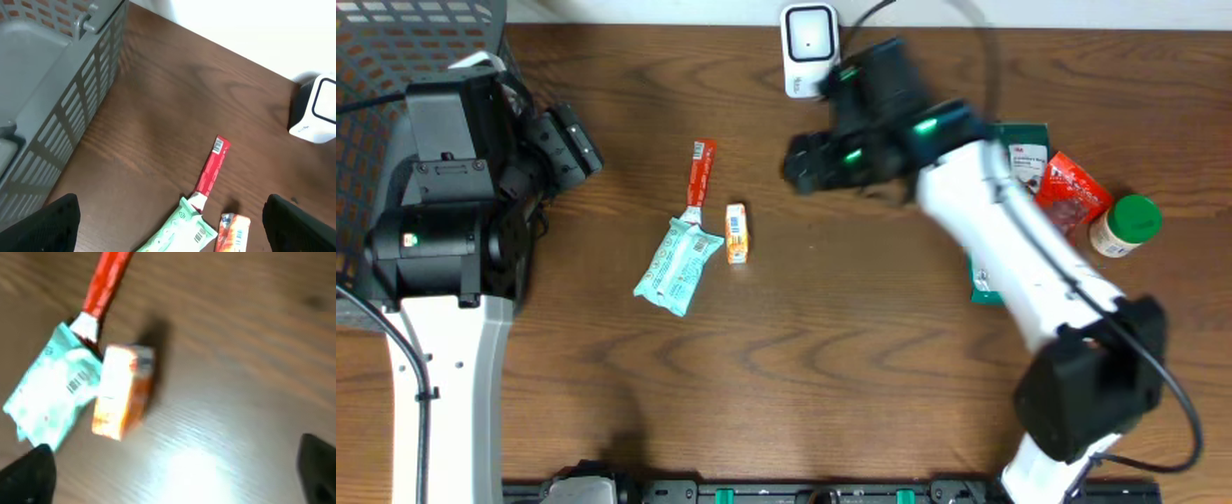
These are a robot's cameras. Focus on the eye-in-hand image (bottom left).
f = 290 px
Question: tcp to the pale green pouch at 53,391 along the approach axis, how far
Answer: 17.8 cm

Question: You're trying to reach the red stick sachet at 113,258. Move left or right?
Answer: left

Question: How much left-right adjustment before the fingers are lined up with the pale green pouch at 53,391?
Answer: 11.7 cm to the left

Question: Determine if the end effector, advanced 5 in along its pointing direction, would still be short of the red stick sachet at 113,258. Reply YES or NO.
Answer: YES

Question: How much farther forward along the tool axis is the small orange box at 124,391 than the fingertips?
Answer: 12.8 cm

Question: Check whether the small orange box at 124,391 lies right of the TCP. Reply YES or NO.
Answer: NO

